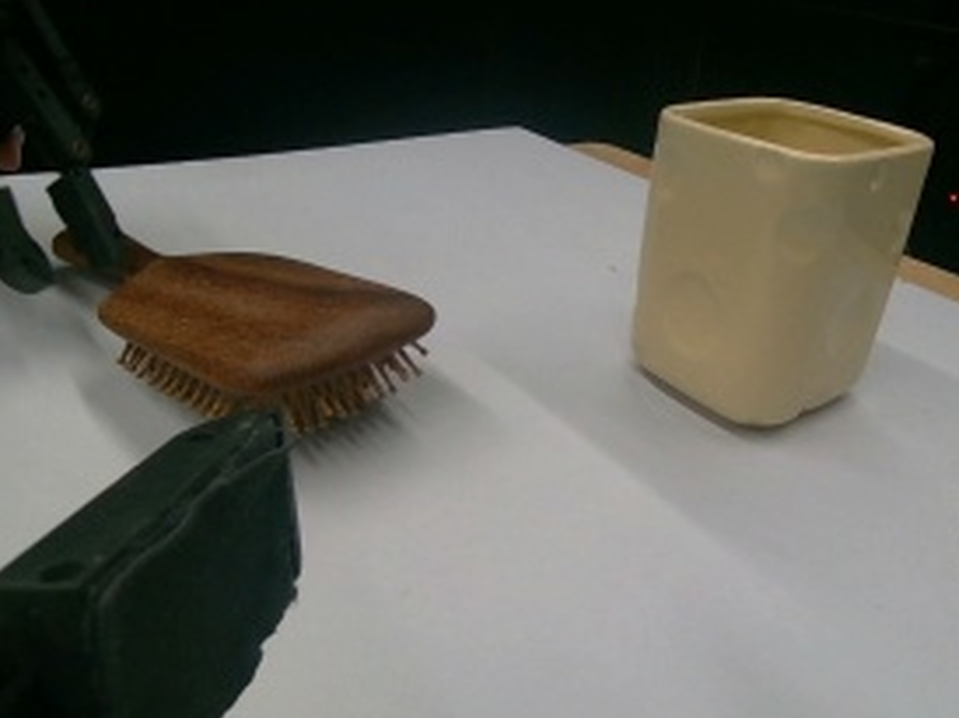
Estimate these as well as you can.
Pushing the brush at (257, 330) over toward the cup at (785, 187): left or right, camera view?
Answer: Right.
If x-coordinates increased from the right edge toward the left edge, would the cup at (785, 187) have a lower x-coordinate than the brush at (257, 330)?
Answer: Yes.
